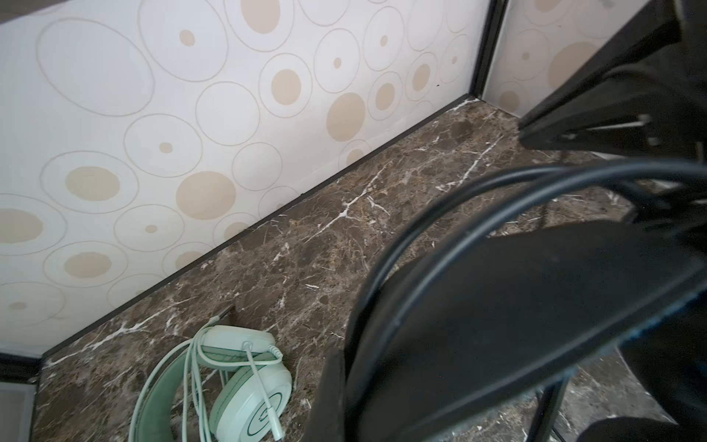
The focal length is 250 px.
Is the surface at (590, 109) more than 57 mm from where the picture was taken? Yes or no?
yes
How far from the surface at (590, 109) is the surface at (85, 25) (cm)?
Straight line: 48 cm.
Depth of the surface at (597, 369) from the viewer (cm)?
Approximately 33 cm.
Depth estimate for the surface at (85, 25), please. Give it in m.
Approximately 0.28 m.
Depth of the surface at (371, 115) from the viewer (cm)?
I'd say 60 cm.
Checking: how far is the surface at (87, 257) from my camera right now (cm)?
It's about 43 cm away.
